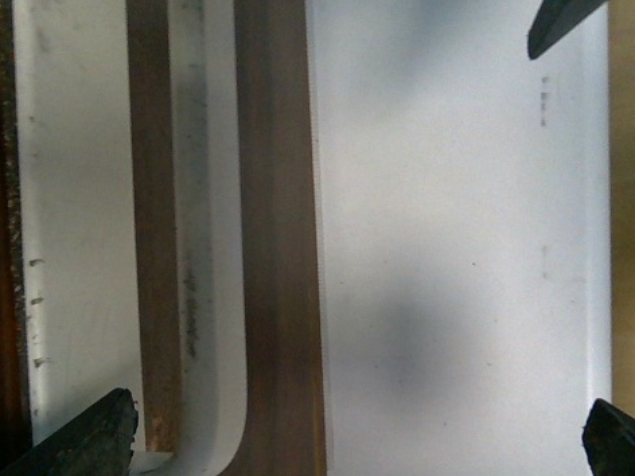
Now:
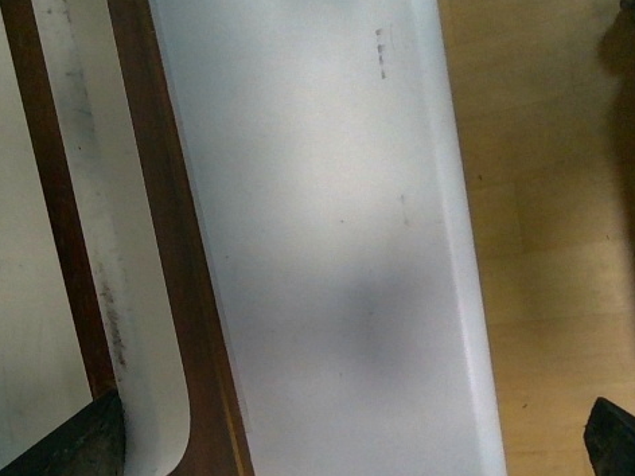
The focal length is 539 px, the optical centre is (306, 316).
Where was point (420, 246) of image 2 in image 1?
[555, 302]
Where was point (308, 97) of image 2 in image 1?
[458, 133]
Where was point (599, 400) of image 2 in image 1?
on the gripper
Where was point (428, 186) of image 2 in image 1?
[574, 241]
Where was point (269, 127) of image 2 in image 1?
[411, 157]
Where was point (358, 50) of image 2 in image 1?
[520, 94]
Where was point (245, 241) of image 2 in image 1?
[364, 268]
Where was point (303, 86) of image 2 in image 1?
[454, 122]
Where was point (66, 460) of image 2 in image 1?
on the gripper
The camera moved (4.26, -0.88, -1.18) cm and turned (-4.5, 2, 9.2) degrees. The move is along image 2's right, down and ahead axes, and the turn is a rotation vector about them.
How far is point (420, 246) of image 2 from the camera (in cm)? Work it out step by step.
Same point in image 1: (555, 302)
Lens distortion: small
With the camera's turn undone = (555, 302) rotated by (4.5, -2, -9.2) degrees = (526, 222)
Shift in x = 526 - 420 = 106 px
Pixels from centre = 526 - 306 = 220 px
Depth = (focal length * move right - pixels from centre * move ahead) / shift = (539 * 4.26 - 220 * (-1.18)) / 106 = (2296.14 - (-259.6)) / 106 = 2555.74 / 106 = 24.1 cm
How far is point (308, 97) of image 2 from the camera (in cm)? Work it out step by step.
Same point in image 1: (458, 133)
Lens distortion: small
With the camera's turn undone = (458, 133) rotated by (4.5, -2, -9.2) degrees = (407, 65)
Shift in x = 407 - 308 = 99 px
Pixels from centre = 407 - 306 = 101 px
Depth = (focal length * move right - pixels from centre * move ahead) / shift = (539 * 4.26 - 101 * (-1.18)) / 99 = (2296.14 - (-119.18)) / 99 = 2415.32 / 99 = 24.4 cm
